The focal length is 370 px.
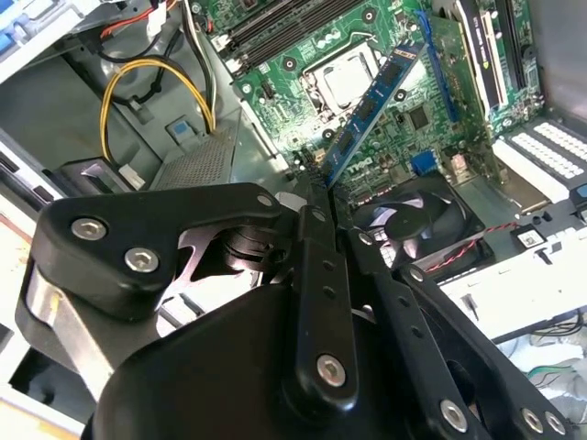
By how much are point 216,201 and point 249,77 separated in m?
0.24

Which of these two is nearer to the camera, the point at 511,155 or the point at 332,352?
the point at 332,352

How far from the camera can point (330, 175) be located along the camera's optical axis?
15.6 cm

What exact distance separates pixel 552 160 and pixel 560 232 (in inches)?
3.61

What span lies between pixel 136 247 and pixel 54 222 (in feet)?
0.05

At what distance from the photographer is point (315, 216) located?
0.12m

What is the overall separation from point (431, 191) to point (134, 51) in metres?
0.28

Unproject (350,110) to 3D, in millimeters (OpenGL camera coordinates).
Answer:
(54, 99, -335)

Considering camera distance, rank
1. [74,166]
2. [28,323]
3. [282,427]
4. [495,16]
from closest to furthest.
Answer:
[282,427] < [28,323] < [74,166] < [495,16]

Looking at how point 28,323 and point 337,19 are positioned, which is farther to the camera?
point 337,19

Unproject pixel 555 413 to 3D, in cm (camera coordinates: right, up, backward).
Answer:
(5.9, -4.4, -8.0)

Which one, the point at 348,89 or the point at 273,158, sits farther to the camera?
the point at 273,158

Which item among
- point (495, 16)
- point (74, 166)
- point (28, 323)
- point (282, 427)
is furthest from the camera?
point (495, 16)

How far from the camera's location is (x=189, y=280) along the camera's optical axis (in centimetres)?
9.7

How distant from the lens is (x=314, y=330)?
0.07m

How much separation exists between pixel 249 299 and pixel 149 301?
0.069ft

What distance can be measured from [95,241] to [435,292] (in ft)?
0.30

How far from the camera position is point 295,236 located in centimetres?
11.0

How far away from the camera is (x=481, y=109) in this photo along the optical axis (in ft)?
0.89

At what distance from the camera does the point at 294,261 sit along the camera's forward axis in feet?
0.32

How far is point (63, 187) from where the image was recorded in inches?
8.03

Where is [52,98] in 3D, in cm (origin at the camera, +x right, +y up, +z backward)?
(-19.0, 9.5, -28.6)

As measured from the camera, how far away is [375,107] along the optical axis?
0.15 metres
